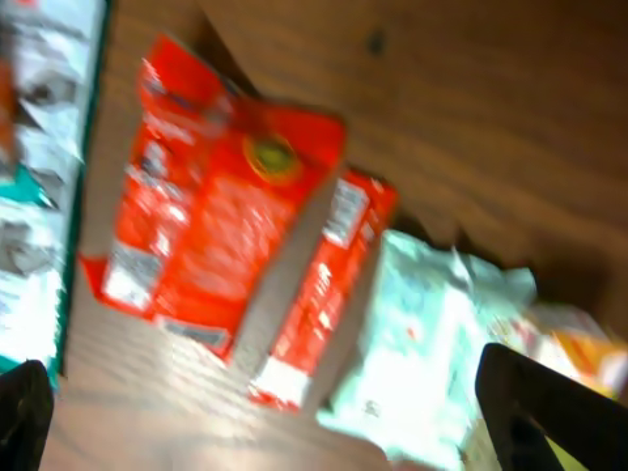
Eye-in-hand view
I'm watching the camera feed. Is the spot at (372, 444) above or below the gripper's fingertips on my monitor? below
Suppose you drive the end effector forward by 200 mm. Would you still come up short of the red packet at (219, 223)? no
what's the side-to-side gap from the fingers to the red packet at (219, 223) left by 18 mm
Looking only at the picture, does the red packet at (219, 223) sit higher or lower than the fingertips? higher
